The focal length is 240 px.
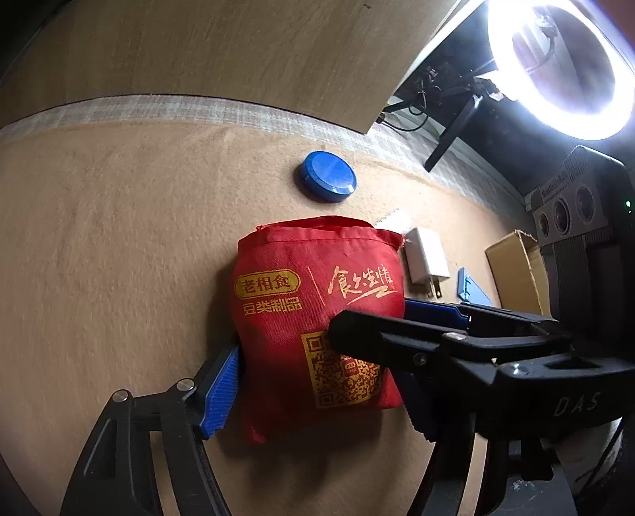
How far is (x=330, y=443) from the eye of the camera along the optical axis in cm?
12.2

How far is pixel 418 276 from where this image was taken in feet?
0.640

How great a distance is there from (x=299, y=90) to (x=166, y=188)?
0.569 ft

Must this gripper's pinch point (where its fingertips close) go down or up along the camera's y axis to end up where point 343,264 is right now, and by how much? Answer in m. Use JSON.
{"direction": "up", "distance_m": 0.037}

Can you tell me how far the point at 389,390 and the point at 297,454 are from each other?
0.066 metres

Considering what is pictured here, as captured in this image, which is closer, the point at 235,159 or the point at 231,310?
the point at 231,310

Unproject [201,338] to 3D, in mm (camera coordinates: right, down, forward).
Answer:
(-62, 37, 116)

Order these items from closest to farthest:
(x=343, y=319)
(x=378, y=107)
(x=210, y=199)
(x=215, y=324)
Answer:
(x=343, y=319)
(x=215, y=324)
(x=210, y=199)
(x=378, y=107)

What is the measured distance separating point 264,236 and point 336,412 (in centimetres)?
9.1

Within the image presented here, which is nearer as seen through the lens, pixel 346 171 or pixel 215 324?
pixel 215 324

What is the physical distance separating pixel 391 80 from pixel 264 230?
0.242m

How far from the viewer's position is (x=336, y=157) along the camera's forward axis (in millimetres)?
203

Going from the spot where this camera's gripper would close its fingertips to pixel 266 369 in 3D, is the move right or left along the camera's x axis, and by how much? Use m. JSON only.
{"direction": "left", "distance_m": 0.021}

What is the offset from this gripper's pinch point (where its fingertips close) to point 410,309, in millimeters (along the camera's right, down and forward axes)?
(57, -11, 10)

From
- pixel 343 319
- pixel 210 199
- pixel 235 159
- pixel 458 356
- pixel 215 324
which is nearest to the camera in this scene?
pixel 458 356

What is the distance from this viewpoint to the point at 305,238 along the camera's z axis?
0.119m

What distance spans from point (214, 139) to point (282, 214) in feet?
0.295

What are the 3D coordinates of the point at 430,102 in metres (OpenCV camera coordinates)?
(0.182, -0.271, 0.295)

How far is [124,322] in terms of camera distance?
3.85 inches

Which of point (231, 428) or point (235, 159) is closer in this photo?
point (231, 428)

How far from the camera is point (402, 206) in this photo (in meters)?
0.240

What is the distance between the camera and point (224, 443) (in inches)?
3.87

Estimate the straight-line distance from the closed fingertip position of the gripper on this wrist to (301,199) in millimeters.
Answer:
104

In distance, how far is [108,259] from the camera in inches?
4.07

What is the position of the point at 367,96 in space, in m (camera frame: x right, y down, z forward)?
(0.056, -0.199, 0.225)

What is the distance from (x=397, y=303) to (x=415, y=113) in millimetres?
440

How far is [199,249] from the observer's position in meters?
0.133
